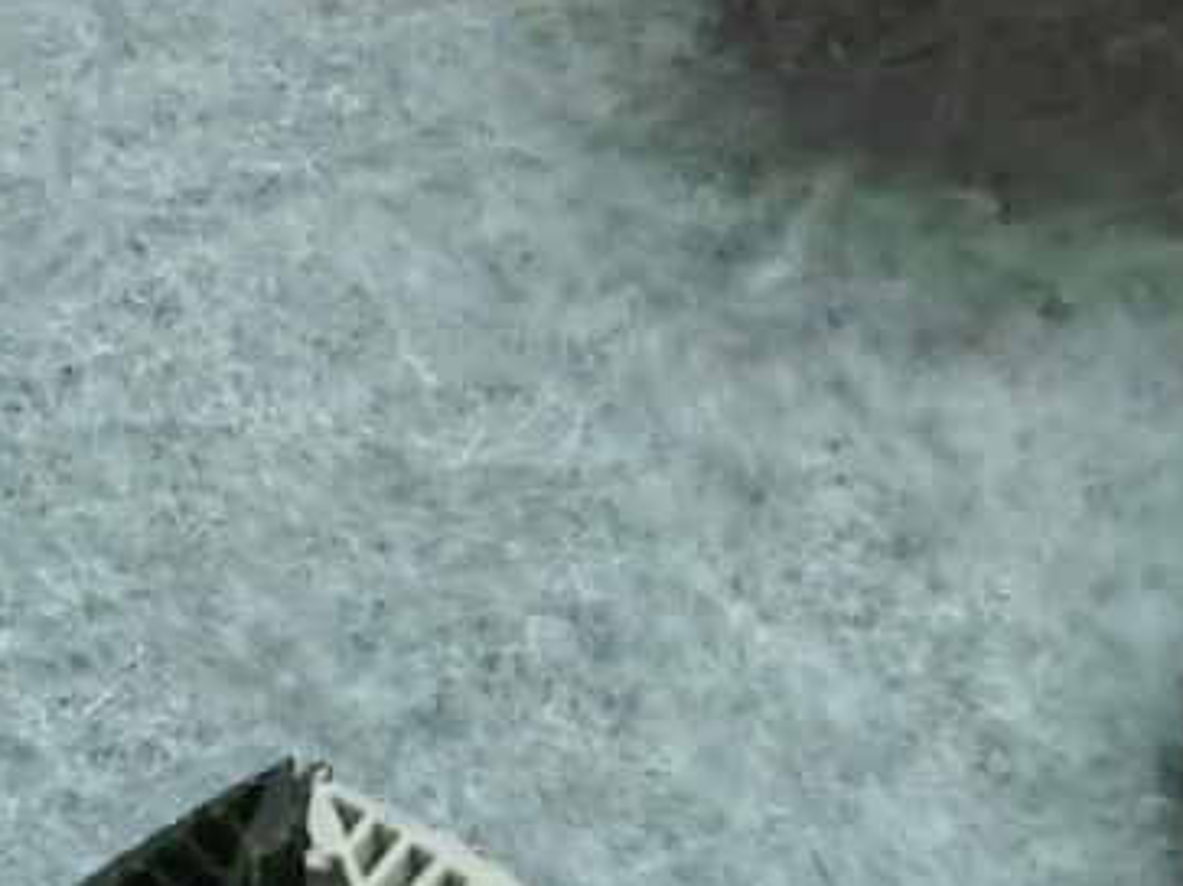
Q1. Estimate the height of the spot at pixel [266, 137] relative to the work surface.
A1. Approx. 0.0 inches

